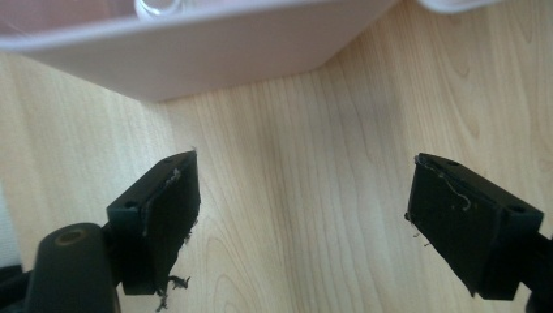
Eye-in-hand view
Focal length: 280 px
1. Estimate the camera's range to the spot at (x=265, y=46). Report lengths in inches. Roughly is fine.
5
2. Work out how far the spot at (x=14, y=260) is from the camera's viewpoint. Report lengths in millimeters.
221
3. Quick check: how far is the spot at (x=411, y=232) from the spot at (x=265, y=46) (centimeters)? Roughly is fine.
19
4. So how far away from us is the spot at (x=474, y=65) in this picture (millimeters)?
229
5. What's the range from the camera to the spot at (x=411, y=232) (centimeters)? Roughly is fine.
23
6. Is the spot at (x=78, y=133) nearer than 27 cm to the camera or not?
Yes.
